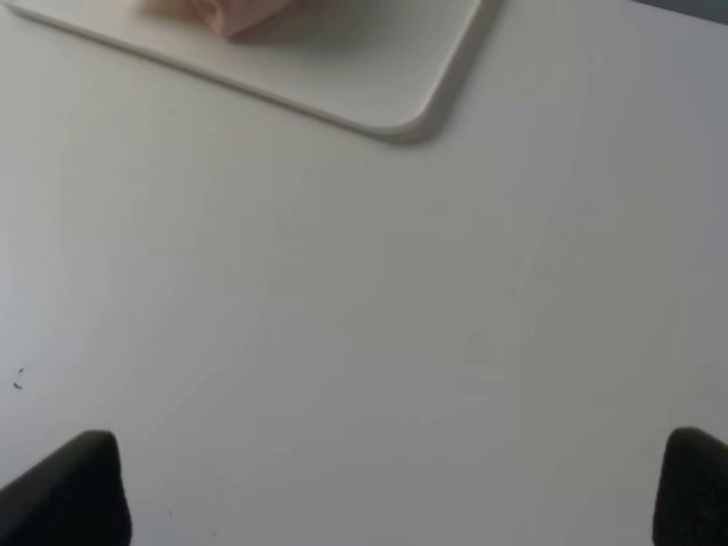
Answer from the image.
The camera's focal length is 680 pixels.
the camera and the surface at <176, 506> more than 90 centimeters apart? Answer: no
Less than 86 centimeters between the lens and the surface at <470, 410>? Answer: yes
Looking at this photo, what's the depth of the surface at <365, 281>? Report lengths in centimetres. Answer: 44.6
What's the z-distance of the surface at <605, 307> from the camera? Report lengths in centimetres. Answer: 44.1
